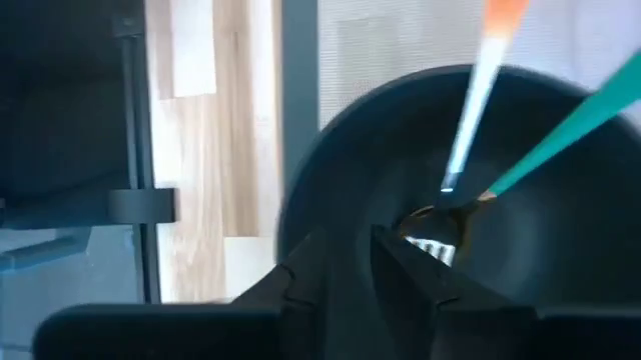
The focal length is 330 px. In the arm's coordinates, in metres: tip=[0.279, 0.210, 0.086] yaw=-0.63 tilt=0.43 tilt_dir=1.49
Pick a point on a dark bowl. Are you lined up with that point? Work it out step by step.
Dark bowl: at (555, 254)
Where the gripper would land: (371, 216)
Error right in the picture ≈ 0.089 m
Error up in the picture ≈ -0.017 m
Picture right, in the arm's axes = (cos(yaw), sin(yaw)) = (cos(-0.63), sin(-0.63)) = (0.808, -0.589)
Picture up, in the arm's axes = (-sin(yaw), cos(yaw)) = (0.589, 0.808)
Move = error right × picture right + error up × picture up = 0.089 × (0.808, -0.589) + (-0.017) × (0.589, 0.808) = (0.062, -0.066) m
Goal = tip + move = (0.279, 0.210) + (0.062, -0.066) = (0.341, 0.144) m
Distance to move = √(0.062² + (-0.066)²) = 0.091 m
Lined up (within 0.02 m)? 0.091 ≥ 0.02, so no
